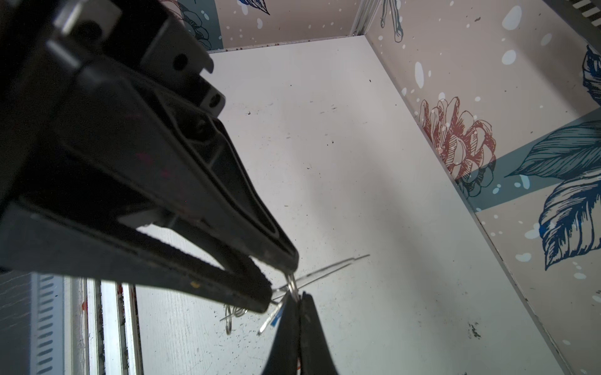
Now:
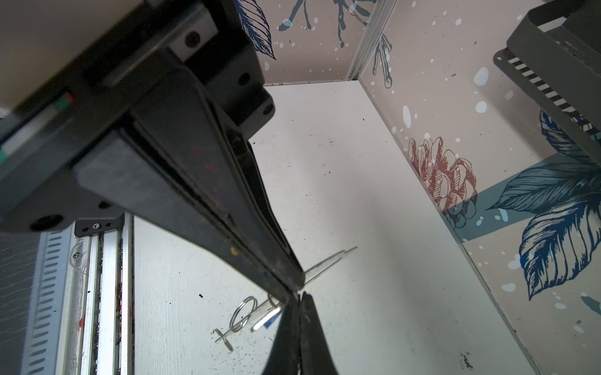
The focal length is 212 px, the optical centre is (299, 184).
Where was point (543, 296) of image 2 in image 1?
[562, 266]
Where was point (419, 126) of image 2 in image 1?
[433, 85]
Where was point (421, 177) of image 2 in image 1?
[433, 144]
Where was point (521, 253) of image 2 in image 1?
[541, 222]
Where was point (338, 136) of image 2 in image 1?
[341, 102]
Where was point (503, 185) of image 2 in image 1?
[528, 148]
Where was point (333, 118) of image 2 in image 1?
[336, 81]
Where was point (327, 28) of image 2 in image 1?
out of view
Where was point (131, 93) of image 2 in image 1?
moved
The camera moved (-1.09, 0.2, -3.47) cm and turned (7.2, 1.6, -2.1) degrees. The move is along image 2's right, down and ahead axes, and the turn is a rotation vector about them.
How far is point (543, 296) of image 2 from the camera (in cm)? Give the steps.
Match in image 1: (562, 266)
Lens distortion: small, but non-square pixels can throw off triangulation
Estimated depth ≈ 43.9 cm
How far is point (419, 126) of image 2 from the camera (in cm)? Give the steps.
Match in image 1: (433, 85)
Lens distortion: small
Corrected for the turn = (433, 85) rotated by (-7.2, -1.6, 2.1) degrees = (422, 122)
Parallax in y = 122 − 126 = -4 px, too small to triangulate
Estimated depth ≈ 63.1 cm
